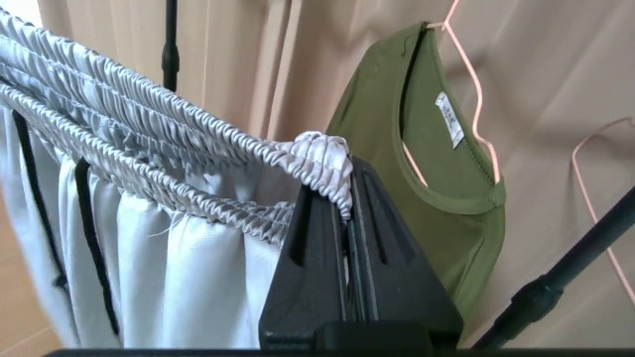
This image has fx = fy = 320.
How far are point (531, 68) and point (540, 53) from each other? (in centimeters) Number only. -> 2.1
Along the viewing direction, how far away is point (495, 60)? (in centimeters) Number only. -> 43.9
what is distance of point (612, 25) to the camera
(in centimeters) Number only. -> 36.0
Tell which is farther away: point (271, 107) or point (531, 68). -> point (271, 107)
